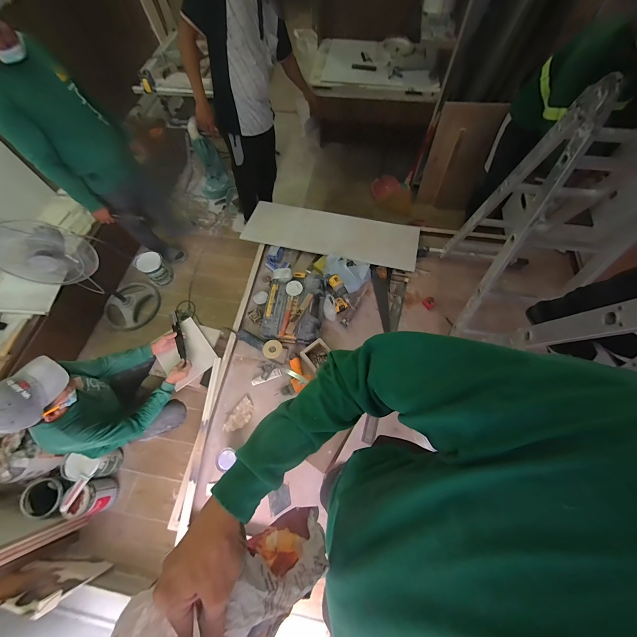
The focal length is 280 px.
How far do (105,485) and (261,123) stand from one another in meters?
2.271

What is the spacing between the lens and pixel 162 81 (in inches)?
72.13

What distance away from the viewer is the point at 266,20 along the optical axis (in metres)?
1.340

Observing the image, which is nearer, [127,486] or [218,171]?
[127,486]

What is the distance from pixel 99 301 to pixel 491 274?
7.732 ft

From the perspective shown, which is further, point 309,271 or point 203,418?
point 309,271

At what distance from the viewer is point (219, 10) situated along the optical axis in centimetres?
122.3

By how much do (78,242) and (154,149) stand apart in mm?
1268

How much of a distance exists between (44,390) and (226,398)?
71.0 centimetres

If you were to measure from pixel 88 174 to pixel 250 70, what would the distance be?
3.369 ft

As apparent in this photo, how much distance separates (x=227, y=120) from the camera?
1.578 m

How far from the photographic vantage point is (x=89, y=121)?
1.387 metres

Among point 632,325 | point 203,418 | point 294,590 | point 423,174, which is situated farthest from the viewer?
point 423,174

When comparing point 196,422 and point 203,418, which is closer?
point 203,418

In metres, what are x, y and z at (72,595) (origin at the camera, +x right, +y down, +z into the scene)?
(-1.140, 1.282, 1.280)

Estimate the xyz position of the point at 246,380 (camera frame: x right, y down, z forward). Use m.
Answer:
(-0.389, 0.336, 1.493)

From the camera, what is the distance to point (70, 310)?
69.47 inches

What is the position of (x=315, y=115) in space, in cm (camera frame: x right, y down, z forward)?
(-1.9, -149.4, 203.6)

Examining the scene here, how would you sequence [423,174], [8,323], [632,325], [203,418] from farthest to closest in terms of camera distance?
[423,174] > [8,323] > [203,418] > [632,325]

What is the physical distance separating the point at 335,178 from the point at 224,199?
1.032 meters

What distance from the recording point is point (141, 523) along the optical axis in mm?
1603

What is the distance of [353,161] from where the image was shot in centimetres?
232.4

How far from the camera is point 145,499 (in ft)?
5.450
